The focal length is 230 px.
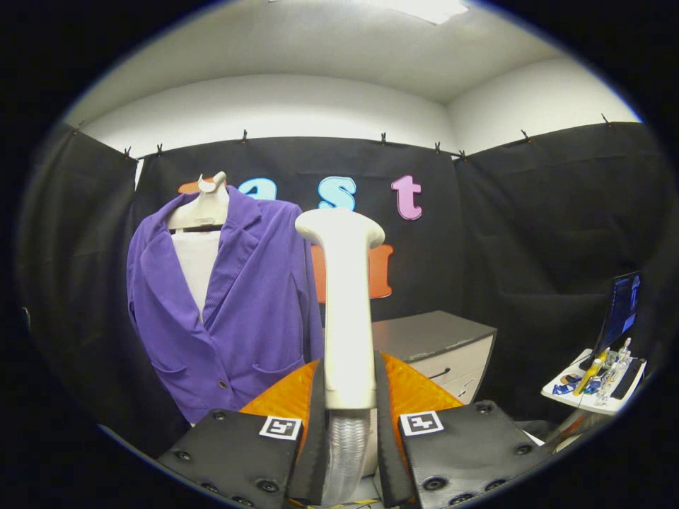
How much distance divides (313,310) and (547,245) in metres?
1.293

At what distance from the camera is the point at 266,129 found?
1258 millimetres

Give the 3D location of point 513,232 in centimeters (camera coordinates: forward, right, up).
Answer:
(112.0, 105.3, 16.6)

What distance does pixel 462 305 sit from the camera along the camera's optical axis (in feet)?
4.624

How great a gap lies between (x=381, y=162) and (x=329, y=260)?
4.656 ft

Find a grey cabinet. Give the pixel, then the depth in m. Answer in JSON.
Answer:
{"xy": [440, 346], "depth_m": 0.563}

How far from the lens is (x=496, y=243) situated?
1.228 meters

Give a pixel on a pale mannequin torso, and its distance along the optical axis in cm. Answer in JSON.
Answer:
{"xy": [200, 238], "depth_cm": 45.4}

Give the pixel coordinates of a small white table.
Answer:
(590,400)

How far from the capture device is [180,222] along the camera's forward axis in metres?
0.454

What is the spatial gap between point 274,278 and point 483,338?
673 millimetres

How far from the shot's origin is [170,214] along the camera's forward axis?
0.447 meters

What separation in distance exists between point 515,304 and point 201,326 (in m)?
1.507

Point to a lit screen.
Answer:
[621,308]

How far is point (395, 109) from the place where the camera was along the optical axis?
153.4cm

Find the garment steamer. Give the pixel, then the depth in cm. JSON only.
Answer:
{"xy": [345, 311], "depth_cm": 13.0}

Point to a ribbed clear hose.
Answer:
(345, 453)

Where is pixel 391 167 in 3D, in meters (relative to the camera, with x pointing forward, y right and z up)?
(1.380, 0.329, 0.648)

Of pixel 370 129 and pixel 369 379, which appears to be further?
pixel 370 129

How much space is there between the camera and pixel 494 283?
47.95 inches

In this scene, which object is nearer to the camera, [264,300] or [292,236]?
[264,300]

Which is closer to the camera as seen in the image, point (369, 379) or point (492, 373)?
point (369, 379)

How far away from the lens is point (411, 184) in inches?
55.09
